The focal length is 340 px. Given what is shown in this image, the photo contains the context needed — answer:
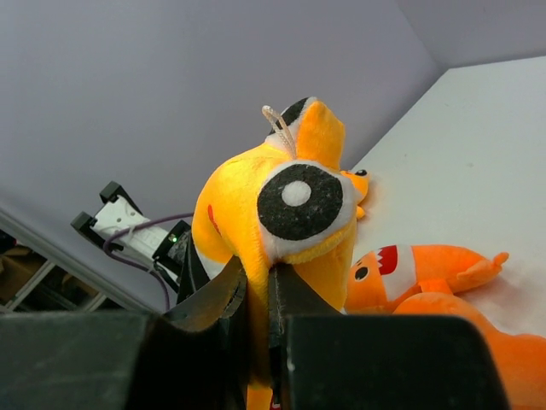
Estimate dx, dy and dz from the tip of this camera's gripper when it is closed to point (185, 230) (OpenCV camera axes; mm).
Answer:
(-103, 8, 262)

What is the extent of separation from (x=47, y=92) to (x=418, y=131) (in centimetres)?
84.4

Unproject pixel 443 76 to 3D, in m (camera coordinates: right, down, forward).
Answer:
(0.450, -0.350, 0.892)

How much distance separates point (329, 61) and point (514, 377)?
2.525 ft

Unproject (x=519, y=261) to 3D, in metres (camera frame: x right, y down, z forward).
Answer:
(0.307, 0.068, 0.417)

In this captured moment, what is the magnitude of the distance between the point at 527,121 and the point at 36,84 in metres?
0.964

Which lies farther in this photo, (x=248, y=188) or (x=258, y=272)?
(x=248, y=188)

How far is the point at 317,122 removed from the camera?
151 mm

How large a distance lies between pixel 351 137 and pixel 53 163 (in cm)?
74.5

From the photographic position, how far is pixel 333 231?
117 millimetres

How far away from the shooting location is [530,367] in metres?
0.287

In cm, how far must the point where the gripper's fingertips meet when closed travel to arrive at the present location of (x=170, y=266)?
28.1

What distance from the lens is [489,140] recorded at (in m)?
0.601

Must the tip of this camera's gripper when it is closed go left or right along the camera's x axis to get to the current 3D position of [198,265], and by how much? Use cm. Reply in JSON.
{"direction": "left", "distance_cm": 6.0}

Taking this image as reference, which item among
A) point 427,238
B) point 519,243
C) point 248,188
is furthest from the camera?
point 427,238

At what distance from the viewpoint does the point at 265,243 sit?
11.6cm

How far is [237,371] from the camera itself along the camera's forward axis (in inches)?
2.71

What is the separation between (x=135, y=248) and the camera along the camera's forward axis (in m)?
0.492

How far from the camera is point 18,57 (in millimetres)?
699

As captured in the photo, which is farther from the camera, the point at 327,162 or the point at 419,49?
the point at 419,49

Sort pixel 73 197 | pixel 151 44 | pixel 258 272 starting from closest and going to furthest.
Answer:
1. pixel 258 272
2. pixel 151 44
3. pixel 73 197

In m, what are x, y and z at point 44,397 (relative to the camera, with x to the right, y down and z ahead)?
(-0.020, 0.017, 0.029)

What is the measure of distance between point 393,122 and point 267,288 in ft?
3.077

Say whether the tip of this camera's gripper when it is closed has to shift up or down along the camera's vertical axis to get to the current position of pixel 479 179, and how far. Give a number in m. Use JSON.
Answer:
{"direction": "up", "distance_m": 0.065}

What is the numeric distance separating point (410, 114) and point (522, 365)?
0.712m

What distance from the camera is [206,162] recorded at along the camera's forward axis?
84.3 centimetres

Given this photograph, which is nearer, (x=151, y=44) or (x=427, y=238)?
(x=427, y=238)
